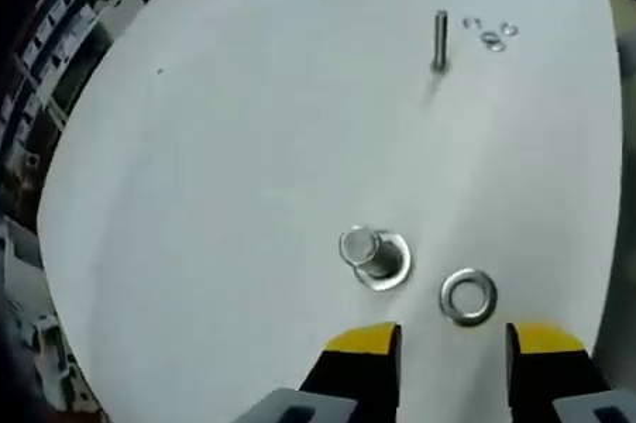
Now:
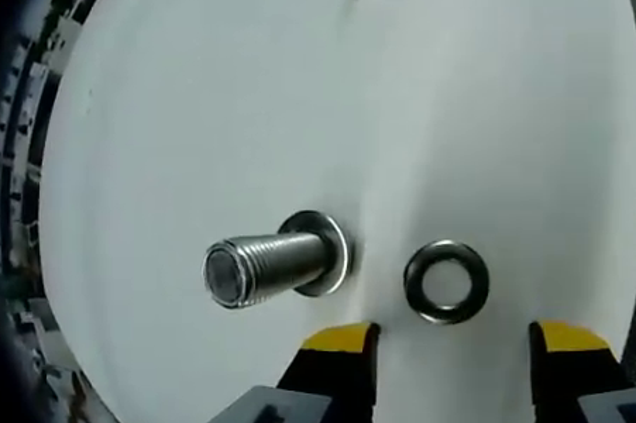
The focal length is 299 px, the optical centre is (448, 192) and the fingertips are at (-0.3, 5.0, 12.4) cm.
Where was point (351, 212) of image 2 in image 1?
[412, 236]
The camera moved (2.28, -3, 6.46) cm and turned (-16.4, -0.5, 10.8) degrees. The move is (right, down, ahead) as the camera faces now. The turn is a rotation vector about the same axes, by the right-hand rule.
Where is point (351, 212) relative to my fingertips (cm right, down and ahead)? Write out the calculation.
Match in image 1: (412, 236)
Lens distortion: small
With the camera's turn undone = (412, 236) rotated by (16.4, 0.5, -10.8) degrees = (416, 156)
Parallax in x = 416 − 351 = 65 px
Pixels from centre = 416 − 448 = -32 px
Depth = (focal length × move right − pixels from centre × move ahead) ÷ parallax = (299 × 2.28 − (-32) × 6.46) ÷ 65 = (681.72 − (-206.72)) ÷ 65 = 888.44 ÷ 65 = 13.7 cm
Right of the camera ≈ -4.6 cm
Down from the camera ≈ 0.9 cm
From the fingertips = (right, down, depth) − fingertips = (-4.6, 0.9, 13.7) − (-0.3, 5.0, 12.4) = (-4.3, -4.1, 1.3) cm
Would closing now pinch that exact spot? no
